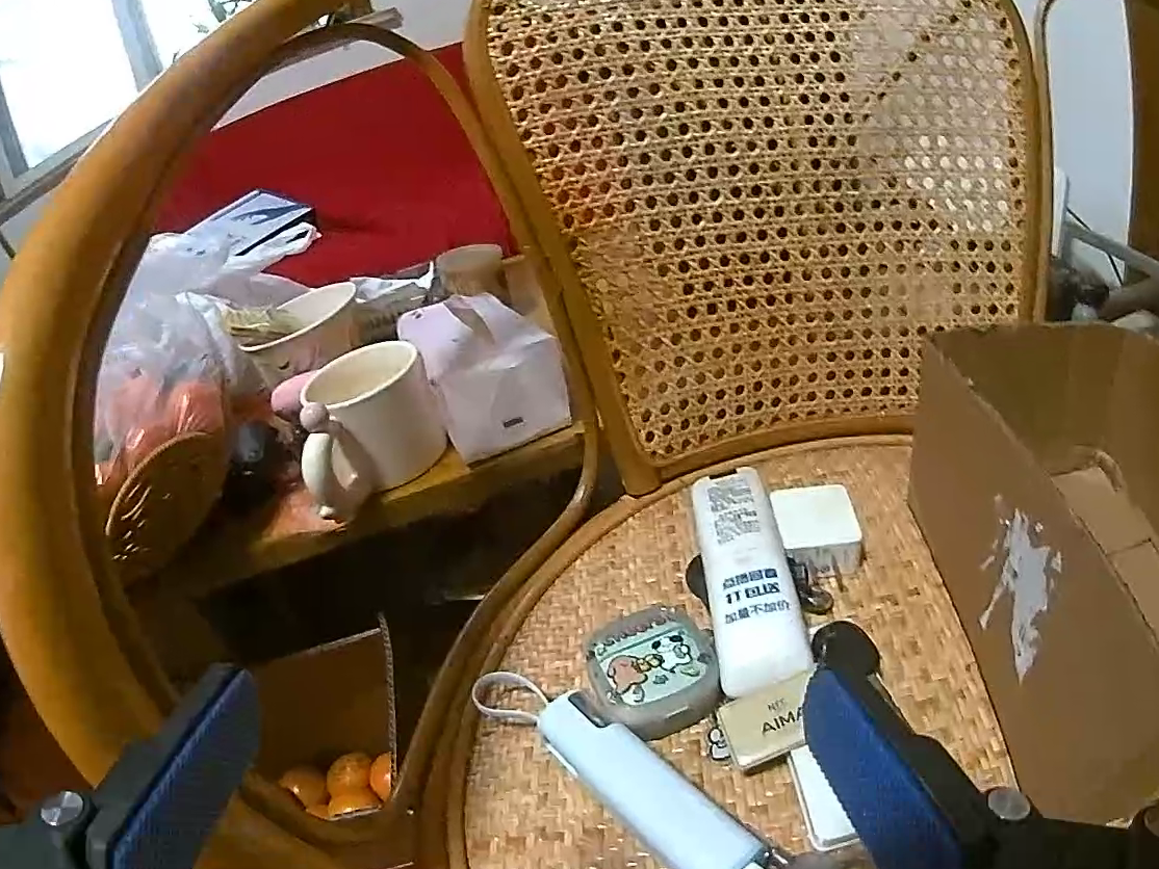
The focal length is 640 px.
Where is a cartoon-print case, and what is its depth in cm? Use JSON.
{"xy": [647, 667], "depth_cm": 27.0}
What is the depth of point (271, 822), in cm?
18.0
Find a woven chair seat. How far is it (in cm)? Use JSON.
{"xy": [595, 853], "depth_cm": 22.9}
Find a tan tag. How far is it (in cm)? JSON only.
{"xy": [767, 731], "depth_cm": 23.7}
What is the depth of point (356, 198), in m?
1.50
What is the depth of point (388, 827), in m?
0.25
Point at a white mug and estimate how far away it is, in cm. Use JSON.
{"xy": [370, 428], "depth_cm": 46.3}
